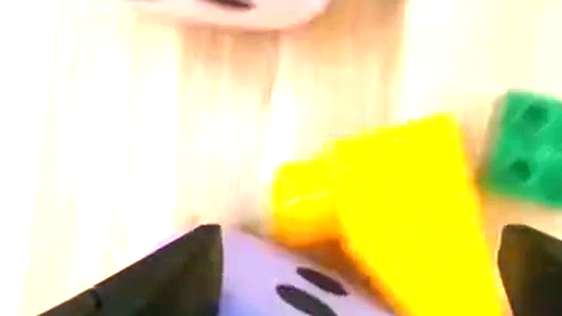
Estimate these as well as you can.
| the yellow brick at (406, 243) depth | 14 cm |
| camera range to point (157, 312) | 7 cm |
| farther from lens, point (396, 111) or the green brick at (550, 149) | point (396, 111) |
